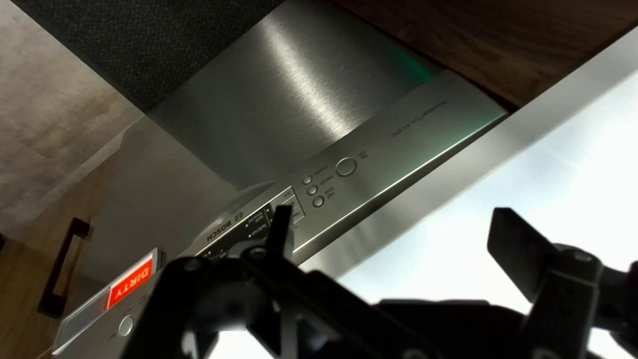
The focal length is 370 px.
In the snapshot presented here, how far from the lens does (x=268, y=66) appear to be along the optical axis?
686 millimetres

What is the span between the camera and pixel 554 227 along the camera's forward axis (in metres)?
0.269

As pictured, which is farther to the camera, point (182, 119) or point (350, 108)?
point (182, 119)

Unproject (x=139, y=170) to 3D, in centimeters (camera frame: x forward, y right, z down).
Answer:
(71.4, -35.6, -2.0)

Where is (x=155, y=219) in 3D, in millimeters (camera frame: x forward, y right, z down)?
(548, -249, 57)

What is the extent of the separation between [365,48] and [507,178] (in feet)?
1.007

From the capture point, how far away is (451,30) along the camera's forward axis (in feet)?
1.507

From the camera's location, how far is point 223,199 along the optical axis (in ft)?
1.566

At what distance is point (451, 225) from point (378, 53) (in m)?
0.284

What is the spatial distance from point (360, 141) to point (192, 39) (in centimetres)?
76.3

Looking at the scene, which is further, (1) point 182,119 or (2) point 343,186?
(1) point 182,119

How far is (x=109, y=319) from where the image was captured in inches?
16.87

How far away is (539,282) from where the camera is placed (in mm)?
127

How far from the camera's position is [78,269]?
639 millimetres

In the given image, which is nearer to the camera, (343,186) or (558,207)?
(558,207)

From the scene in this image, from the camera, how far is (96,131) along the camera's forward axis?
3.331 ft

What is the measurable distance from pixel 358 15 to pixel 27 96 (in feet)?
2.793

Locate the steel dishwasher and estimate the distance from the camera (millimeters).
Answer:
(279, 114), 538 millimeters
